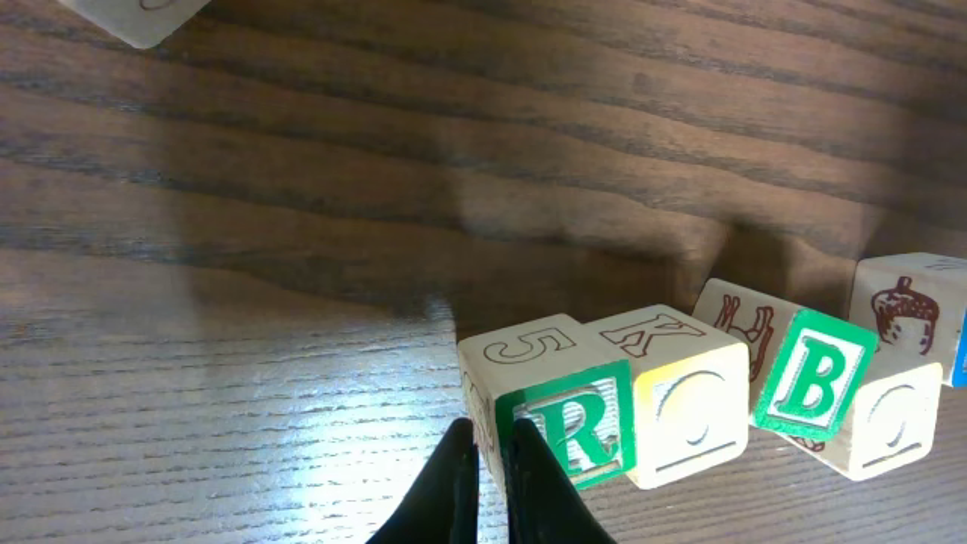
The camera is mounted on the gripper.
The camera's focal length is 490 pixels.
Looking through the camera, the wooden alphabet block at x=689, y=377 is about 10.3 centimeters away.
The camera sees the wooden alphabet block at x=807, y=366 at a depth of 11.5 centimeters.
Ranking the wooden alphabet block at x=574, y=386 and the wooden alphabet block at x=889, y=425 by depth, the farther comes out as the wooden alphabet block at x=889, y=425.
